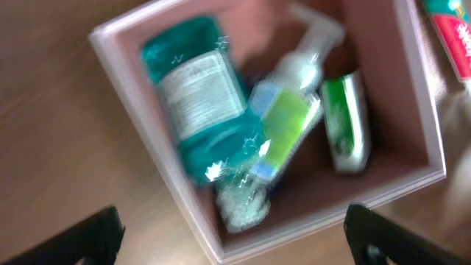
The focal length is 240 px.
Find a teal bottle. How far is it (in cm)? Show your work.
Pixel: (195, 78)
Edge pixels: (168, 113), (243, 85)
Size in the image = √((243 - 168)² + (113 - 85)²) = 80 px
Real size ≈ 6.8 cm
Depth = focal length · real size / size in the image = 240 · 6.8 / 80 = 20.4 cm
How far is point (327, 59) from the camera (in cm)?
24.7
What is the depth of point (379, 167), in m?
0.219
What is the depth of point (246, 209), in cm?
18.4
